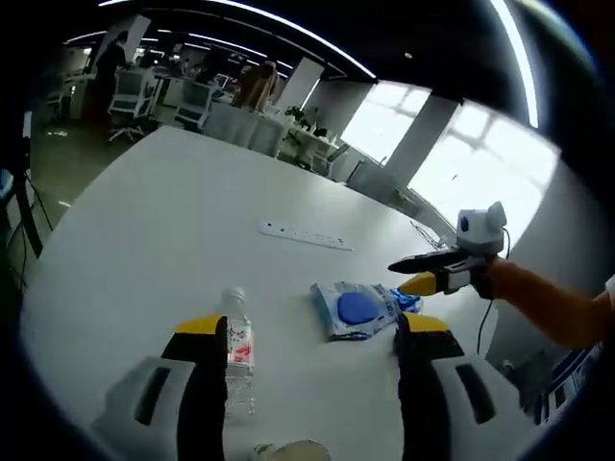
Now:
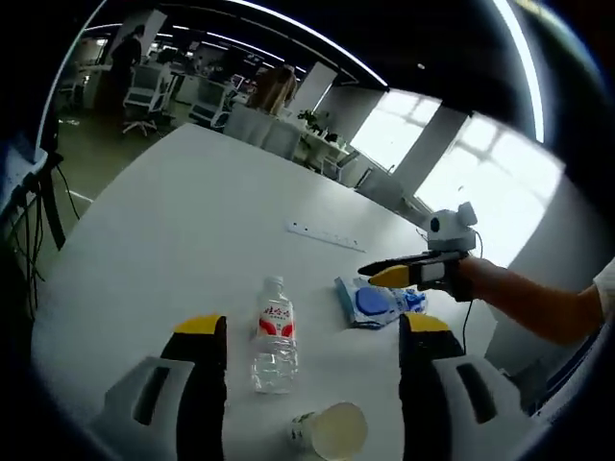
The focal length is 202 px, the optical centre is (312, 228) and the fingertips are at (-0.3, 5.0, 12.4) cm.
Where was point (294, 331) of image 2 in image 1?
[251, 353]
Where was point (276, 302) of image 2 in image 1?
[232, 320]
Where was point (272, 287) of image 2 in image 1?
[231, 301]
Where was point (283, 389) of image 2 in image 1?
[243, 415]
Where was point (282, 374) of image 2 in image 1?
[239, 400]
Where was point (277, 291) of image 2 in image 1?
[237, 306]
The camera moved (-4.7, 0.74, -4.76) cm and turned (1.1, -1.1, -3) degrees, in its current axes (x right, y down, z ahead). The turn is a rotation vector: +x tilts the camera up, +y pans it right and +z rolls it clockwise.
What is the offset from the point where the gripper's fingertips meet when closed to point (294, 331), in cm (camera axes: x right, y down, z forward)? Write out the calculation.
In image 1: (251, 353)
Lens distortion: too large to triangulate
Depth ≈ 23.0 cm
Right of the camera ≈ -2.4 cm
Down from the camera ≈ 12.9 cm
From the fingertips = (right, down, depth) - fingertips = (-2.4, 12.9, 23.0) - (-0.3, 5.0, 12.4) = (-2.1, 7.9, 10.6) cm
Between the fingers? no
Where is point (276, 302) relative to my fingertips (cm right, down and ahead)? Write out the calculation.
In image 1: (232, 320)
Lens distortion: too large to triangulate
Depth ≈ 25.0 cm
Right of the camera ≈ -4.8 cm
Down from the camera ≈ 9.6 cm
From the fingertips = (right, down, depth) - fingertips = (-4.8, 9.6, 25.0) - (-0.3, 5.0, 12.4) = (-4.5, 4.6, 12.6) cm
Between the fingers? no
